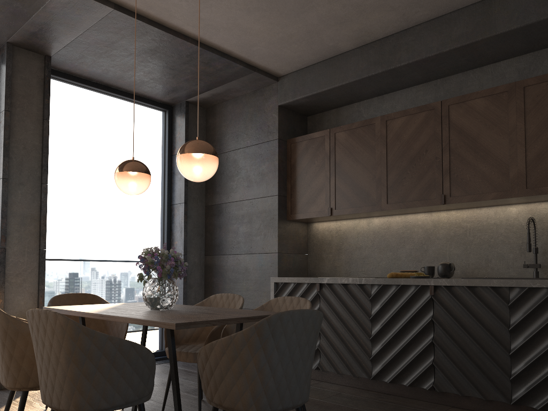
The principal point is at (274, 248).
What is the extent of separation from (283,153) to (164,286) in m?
2.63

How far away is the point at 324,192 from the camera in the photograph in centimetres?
469

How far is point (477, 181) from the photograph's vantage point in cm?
368

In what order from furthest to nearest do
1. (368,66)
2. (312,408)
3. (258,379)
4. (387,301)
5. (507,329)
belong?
(368,66), (387,301), (312,408), (507,329), (258,379)

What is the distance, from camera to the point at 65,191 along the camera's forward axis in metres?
4.75

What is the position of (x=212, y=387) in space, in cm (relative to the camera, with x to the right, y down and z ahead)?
(-28, 62, 211)

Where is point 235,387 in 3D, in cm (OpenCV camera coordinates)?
(-16, 59, 202)

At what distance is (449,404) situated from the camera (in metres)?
3.54

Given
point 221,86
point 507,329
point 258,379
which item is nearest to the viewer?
point 258,379

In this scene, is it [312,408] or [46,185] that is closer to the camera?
[312,408]

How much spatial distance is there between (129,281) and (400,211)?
300 cm

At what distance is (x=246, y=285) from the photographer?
17.0 feet

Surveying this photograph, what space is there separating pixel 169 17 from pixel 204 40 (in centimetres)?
44

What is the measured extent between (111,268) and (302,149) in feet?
7.90

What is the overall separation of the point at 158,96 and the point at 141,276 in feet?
10.7

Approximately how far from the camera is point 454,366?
138 inches

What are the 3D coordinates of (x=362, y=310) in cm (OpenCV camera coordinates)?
(76, 52, 404)

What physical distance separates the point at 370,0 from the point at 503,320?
2.55m

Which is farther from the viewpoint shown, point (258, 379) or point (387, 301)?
point (387, 301)

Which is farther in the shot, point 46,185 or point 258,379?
point 46,185

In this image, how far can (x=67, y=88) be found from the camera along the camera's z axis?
15.8 ft

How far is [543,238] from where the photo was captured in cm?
366

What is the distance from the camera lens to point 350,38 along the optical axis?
13.6 ft
